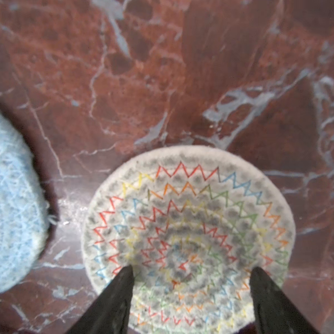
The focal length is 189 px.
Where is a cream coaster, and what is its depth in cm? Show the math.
Pixel: (188, 218)
Endpoints: (81, 239), (294, 239)
Span in the image = 294 - 81 = 213 px
True span ≈ 10.2 cm
Depth = focal length × true span / span in the image = 189 × 10.2 / 213 = 9.1 cm
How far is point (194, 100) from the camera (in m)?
0.081
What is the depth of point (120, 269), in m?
0.095
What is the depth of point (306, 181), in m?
0.088
